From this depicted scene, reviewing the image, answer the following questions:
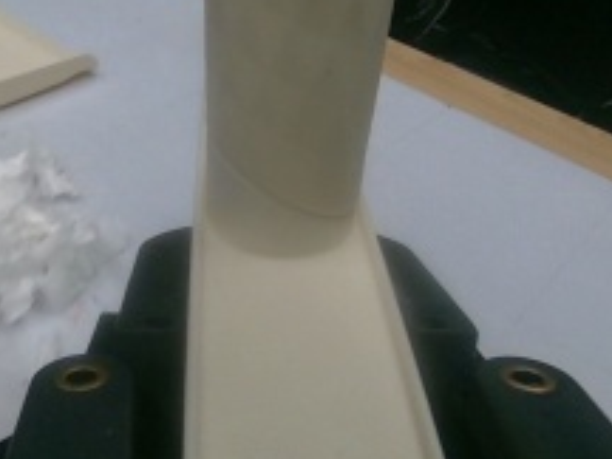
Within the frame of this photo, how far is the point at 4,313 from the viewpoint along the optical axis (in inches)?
9.69

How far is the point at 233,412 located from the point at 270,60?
1.74 inches

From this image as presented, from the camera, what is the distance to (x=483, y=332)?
28.8 cm

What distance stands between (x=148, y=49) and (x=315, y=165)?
1.287 feet

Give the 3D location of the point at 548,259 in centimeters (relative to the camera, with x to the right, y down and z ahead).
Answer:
(12.2, 1.6, 33.5)

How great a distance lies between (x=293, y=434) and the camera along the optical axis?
0.070 meters

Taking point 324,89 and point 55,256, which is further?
point 55,256

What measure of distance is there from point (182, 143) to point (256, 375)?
0.991 feet

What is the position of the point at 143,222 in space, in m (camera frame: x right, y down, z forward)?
(-0.083, -0.004, 0.304)

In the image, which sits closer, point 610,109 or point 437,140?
point 437,140

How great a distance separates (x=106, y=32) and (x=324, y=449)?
450 mm

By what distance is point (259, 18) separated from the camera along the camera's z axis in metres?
0.077

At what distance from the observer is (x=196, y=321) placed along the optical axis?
8.2cm

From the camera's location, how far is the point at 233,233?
94 mm

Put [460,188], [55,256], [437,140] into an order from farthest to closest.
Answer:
[437,140] → [460,188] → [55,256]

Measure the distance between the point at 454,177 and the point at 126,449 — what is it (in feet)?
1.117

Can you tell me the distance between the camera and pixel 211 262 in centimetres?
9.0

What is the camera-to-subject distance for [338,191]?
94mm

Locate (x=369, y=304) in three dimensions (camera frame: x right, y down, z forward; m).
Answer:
(0.009, 0.011, 0.087)

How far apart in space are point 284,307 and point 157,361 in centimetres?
1.9

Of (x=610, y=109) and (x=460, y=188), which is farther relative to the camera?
(x=610, y=109)

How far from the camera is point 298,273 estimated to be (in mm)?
91

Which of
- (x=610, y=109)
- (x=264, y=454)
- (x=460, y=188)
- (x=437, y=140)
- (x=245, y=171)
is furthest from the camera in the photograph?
(x=610, y=109)
